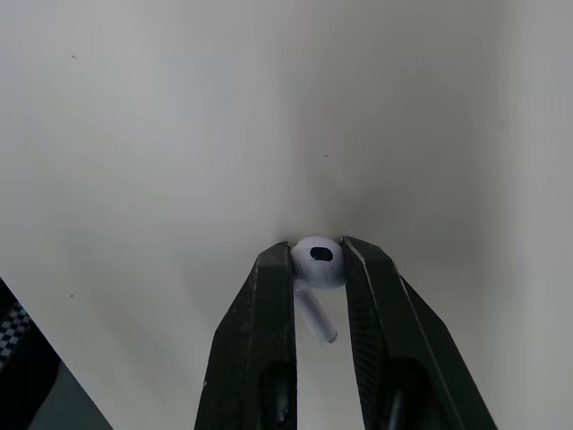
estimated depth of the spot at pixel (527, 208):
9.2 cm
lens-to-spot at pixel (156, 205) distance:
9.8 cm
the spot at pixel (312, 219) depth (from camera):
9.8 cm
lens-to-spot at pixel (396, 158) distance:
8.8 cm
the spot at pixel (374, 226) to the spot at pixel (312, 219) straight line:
1.7 cm
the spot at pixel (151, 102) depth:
8.6 cm
